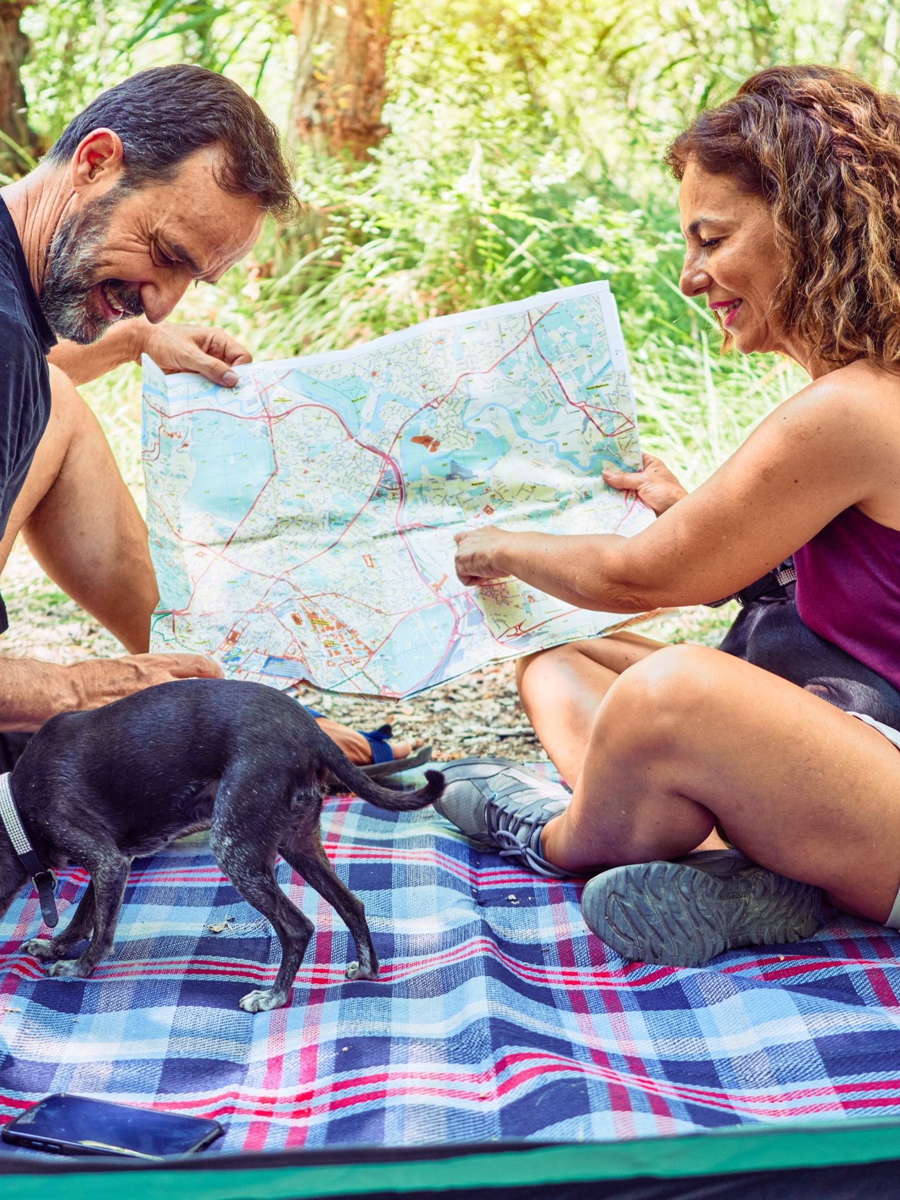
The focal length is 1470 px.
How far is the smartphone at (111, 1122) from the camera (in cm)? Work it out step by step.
Edges: (19, 1117), (205, 1146)
Actual size parallel to the image plane ~ 24.6 cm
Size in pixels = sqrt((205 - 19)**2 + (1146 - 1117)**2) = 188 px
Depth = focal length * actual size / size in pixels = 1470 * 24.6 / 188 = 192.4 cm
